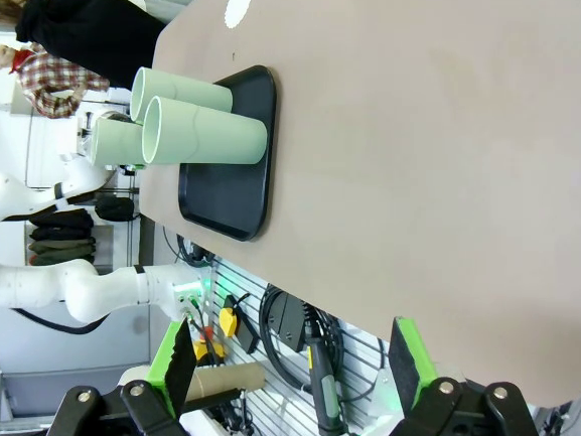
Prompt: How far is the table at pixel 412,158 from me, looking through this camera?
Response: 32.0cm

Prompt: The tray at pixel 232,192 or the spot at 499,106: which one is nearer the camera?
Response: The spot at 499,106

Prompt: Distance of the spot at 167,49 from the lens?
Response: 92.4cm

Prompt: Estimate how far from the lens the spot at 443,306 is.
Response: 29.1cm

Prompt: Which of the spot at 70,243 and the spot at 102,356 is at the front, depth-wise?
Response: The spot at 70,243

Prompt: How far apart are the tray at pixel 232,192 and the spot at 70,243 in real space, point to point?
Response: 374.1cm

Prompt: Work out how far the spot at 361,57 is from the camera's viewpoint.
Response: 36.7cm

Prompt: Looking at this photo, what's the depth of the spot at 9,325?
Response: 327.1cm

